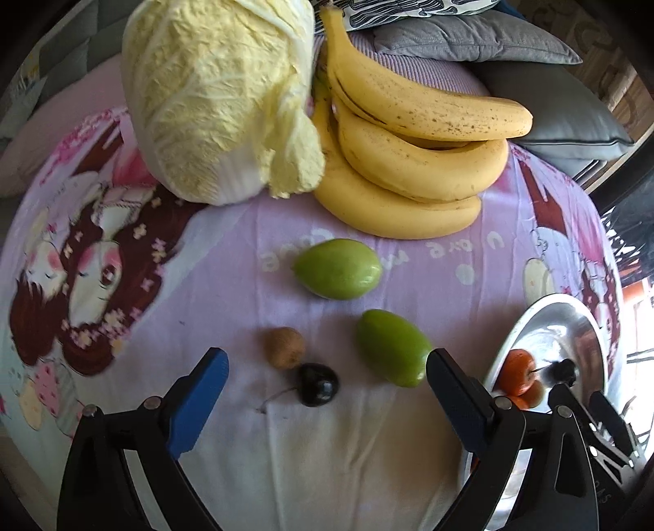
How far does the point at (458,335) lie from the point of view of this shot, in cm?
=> 16.3
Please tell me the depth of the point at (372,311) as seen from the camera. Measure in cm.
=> 14.9
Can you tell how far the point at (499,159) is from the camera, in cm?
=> 14.9
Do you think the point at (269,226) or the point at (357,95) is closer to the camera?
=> point at (357,95)
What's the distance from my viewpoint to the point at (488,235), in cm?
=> 19.5
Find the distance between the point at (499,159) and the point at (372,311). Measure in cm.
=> 16.2
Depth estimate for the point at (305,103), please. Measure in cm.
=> 9.1
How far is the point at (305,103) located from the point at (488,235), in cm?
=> 19.5
